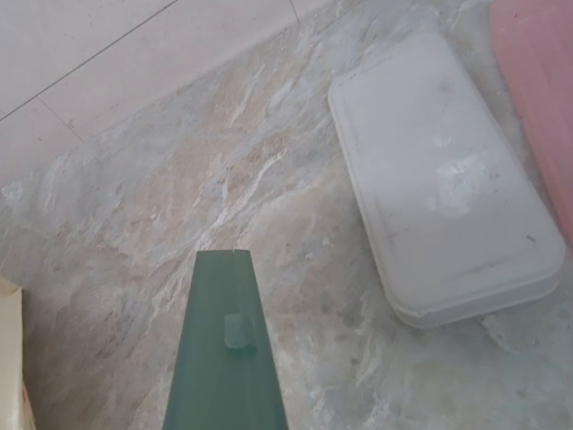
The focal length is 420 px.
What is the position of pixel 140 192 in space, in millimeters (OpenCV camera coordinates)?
(-166, -22, 451)

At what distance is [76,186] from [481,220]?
18.21 inches

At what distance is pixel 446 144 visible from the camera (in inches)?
11.58

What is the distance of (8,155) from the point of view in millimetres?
557

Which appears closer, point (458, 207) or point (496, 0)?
point (458, 207)

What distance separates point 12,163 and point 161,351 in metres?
0.418

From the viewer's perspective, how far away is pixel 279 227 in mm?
345

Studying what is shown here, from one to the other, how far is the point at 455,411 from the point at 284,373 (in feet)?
0.345

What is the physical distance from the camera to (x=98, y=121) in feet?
1.730

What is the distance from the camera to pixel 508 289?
239 millimetres

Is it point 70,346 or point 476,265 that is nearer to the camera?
point 476,265

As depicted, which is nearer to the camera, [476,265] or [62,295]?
[476,265]

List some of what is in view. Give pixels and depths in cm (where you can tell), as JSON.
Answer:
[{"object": "dark green pencil case", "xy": [224, 416]}, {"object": "white case", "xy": [441, 178], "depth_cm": 28.3}]

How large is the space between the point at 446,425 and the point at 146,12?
0.445m

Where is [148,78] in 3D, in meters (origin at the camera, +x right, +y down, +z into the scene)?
(-0.169, -0.150, 0.498)

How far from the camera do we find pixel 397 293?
0.834ft

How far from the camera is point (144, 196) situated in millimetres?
444

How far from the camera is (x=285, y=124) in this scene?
404 millimetres
